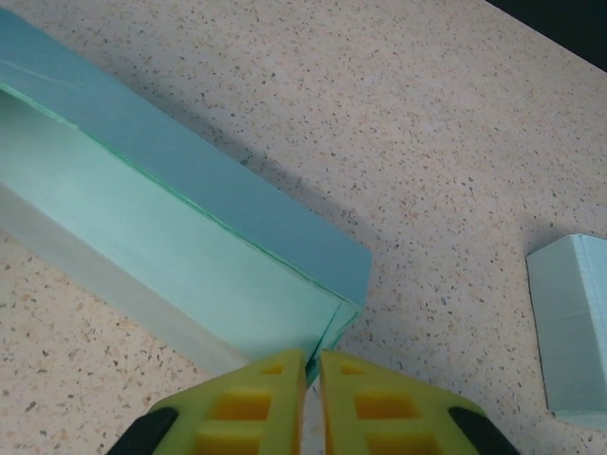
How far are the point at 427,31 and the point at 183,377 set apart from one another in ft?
1.187

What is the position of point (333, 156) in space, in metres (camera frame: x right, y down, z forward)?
(0.020, -0.052, 0.260)

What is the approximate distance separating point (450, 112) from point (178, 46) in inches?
8.74

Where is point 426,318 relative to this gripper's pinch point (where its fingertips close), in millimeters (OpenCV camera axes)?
(72, 19, 131)

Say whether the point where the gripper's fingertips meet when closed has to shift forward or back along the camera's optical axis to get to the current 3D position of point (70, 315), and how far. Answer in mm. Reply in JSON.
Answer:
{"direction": "forward", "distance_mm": 85}

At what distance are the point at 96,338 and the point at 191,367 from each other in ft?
0.155

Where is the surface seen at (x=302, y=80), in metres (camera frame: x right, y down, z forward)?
(-0.002, -0.116, 0.285)

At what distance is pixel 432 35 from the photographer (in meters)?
0.352

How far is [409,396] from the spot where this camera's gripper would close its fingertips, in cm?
3.0

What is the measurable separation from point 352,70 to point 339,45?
1.18 inches

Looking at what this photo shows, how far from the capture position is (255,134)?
252mm

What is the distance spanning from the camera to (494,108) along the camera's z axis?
12.92 inches

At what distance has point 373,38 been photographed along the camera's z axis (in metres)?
0.328

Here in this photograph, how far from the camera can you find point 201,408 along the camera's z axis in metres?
0.065

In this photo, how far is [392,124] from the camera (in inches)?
11.33

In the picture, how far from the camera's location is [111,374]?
17.2cm

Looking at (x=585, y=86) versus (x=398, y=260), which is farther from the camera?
(x=585, y=86)

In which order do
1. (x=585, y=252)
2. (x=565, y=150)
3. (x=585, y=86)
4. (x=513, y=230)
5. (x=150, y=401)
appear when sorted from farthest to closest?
(x=585, y=86)
(x=565, y=150)
(x=513, y=230)
(x=585, y=252)
(x=150, y=401)

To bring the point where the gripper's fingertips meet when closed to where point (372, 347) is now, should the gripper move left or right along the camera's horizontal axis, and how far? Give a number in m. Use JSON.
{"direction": "right", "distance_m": 0.037}

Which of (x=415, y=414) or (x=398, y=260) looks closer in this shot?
(x=415, y=414)

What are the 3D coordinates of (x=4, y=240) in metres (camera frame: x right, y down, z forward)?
(-0.152, 0.005, 0.185)

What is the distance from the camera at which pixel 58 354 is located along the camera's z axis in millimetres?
170

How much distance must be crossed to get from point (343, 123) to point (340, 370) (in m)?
0.226

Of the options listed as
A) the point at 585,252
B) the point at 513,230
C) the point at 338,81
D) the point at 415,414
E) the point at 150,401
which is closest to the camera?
the point at 415,414

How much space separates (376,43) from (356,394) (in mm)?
329

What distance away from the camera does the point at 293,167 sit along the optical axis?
248mm

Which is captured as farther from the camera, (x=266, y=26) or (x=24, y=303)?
(x=266, y=26)
